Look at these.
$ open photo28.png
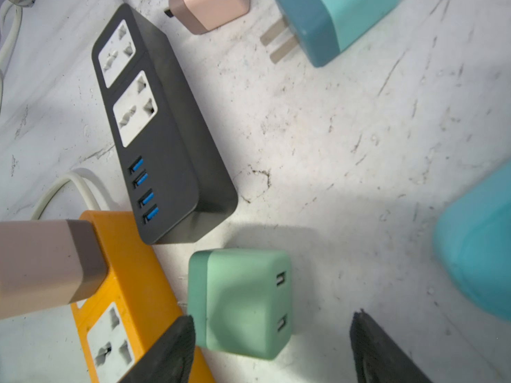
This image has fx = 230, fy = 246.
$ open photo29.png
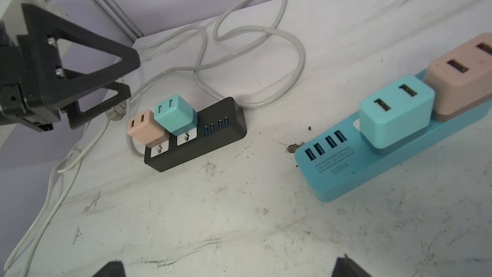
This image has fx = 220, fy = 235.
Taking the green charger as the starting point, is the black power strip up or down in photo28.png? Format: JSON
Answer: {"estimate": "up"}
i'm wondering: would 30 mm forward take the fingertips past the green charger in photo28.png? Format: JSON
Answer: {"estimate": true}
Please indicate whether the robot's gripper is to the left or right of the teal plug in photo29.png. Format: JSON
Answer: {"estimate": "right"}
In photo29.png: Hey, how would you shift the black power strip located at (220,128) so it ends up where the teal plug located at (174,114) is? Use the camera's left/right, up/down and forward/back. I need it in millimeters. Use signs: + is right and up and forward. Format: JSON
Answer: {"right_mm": -59, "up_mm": 16, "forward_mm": -3}
